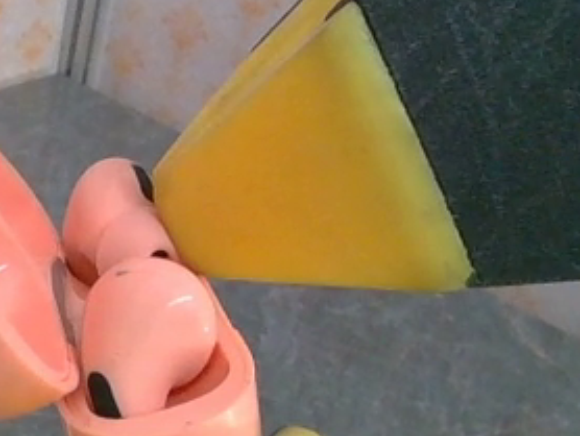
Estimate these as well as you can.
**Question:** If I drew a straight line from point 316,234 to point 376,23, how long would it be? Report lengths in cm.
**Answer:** 2.6 cm

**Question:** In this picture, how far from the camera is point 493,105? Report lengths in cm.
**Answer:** 9.3 cm

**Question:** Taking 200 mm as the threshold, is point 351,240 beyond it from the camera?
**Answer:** no

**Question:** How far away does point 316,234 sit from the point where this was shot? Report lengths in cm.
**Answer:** 10.1 cm

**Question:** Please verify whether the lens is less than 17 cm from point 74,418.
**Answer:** yes

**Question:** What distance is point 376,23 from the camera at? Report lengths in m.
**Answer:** 0.090 m

